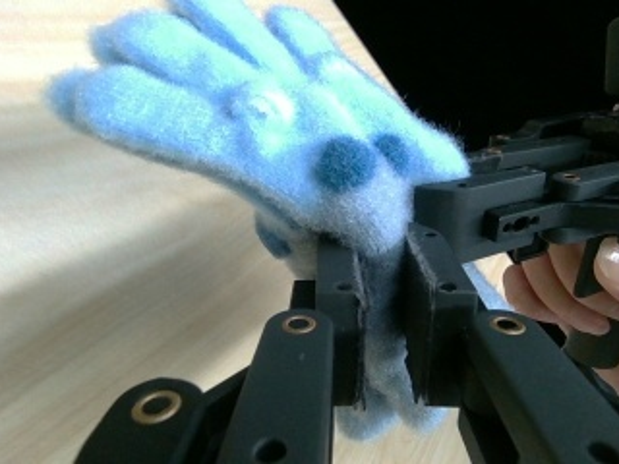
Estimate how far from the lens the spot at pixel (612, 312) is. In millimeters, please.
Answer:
171
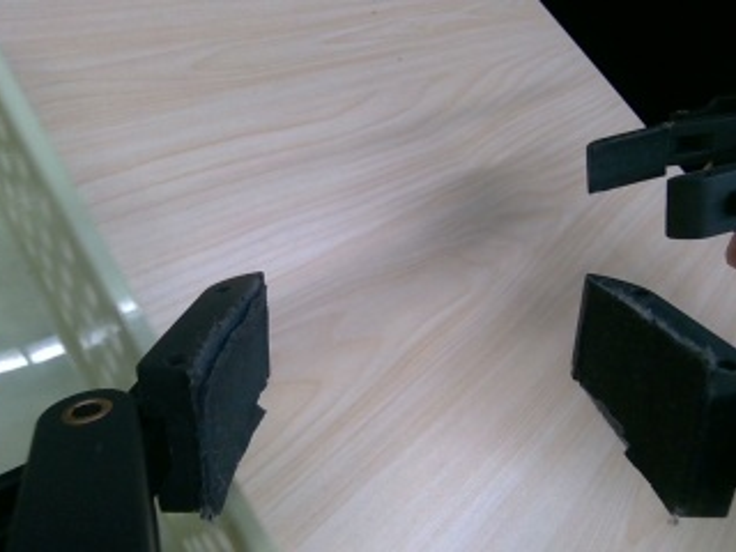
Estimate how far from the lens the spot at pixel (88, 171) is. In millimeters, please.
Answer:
229
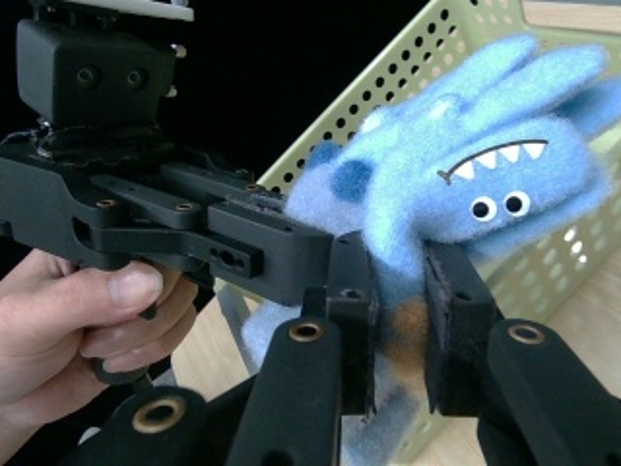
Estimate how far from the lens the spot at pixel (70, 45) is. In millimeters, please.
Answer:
155
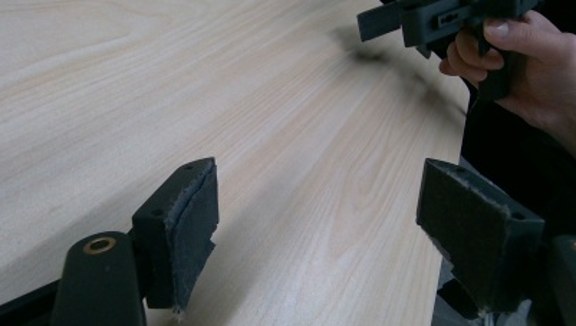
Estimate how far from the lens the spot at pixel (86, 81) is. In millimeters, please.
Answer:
143
